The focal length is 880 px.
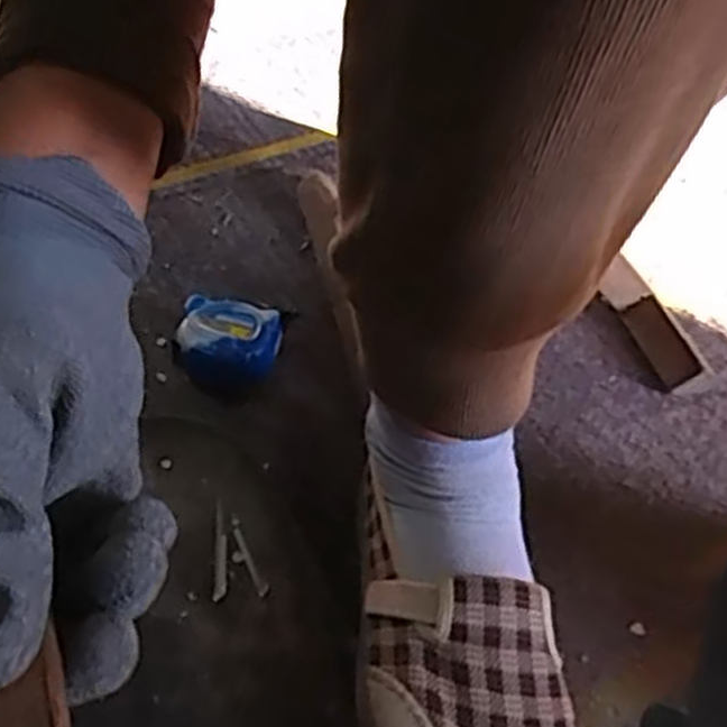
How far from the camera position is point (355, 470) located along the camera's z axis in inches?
22.54

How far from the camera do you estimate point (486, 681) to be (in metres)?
0.424

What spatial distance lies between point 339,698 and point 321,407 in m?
0.199

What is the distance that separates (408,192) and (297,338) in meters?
0.406

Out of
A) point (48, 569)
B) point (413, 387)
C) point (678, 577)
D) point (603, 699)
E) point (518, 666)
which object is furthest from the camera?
point (678, 577)

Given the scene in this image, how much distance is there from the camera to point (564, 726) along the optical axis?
426 millimetres

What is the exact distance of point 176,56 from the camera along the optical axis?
1.096 ft

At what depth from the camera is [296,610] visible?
1.654ft

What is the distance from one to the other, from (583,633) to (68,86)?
1.319ft

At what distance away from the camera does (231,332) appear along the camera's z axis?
1.972 ft

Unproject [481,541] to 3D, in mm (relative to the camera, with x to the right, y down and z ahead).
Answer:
(54, 83, 443)

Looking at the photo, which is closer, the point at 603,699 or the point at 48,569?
the point at 48,569

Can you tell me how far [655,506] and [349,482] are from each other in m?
0.189

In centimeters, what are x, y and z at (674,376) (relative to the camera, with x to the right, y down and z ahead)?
(21.1, 0.5, 64.5)

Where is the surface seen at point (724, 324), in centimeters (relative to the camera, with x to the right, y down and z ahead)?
(26.5, -3.3, 69.7)

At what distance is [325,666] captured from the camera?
0.487 m

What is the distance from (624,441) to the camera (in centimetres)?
61.7

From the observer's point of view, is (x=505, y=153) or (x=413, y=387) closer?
(x=505, y=153)

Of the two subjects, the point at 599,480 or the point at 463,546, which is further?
the point at 599,480

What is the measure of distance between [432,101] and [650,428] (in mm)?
449

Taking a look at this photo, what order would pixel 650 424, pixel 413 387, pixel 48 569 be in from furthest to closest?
pixel 650 424, pixel 413 387, pixel 48 569

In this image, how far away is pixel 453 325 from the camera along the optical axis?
30.7cm

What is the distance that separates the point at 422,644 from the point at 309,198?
0.416 metres
